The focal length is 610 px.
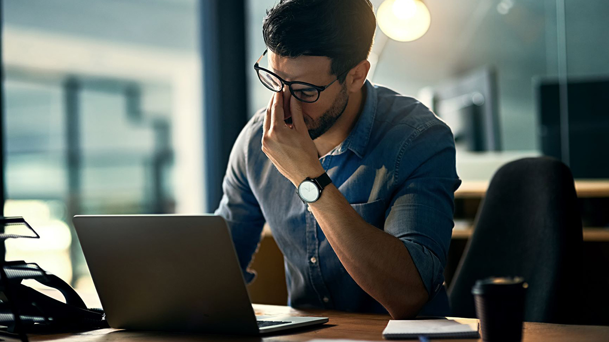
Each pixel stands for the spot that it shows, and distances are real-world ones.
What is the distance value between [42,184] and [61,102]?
0.38 metres

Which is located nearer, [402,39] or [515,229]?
[515,229]

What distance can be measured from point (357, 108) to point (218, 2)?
6.13ft

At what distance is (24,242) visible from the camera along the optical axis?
256 centimetres

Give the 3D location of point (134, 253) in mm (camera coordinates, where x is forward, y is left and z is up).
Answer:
(1016, 281, -136)

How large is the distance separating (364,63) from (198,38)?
1.93 m

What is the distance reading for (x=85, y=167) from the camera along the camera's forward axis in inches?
114

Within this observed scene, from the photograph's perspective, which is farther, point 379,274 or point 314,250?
point 314,250

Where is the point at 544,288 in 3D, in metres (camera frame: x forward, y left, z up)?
(1.38, -0.54, -0.26)

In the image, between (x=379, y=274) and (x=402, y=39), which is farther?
(x=402, y=39)

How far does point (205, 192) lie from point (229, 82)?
0.59m

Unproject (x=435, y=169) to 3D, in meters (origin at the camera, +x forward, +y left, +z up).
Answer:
(1.34, -0.29, 0.00)

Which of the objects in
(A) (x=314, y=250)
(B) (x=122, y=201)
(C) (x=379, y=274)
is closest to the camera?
(C) (x=379, y=274)

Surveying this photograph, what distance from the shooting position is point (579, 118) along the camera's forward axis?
10.6 feet

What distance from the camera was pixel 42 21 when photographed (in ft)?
8.64

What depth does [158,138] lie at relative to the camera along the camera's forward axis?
333 centimetres

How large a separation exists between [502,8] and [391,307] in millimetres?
2918

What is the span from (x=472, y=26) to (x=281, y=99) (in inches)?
103

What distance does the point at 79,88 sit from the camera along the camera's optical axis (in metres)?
2.86

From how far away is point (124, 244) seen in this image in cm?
102

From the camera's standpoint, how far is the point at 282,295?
229 cm

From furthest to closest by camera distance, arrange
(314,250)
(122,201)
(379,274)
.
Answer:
1. (122,201)
2. (314,250)
3. (379,274)

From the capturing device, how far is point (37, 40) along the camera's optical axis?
262 cm
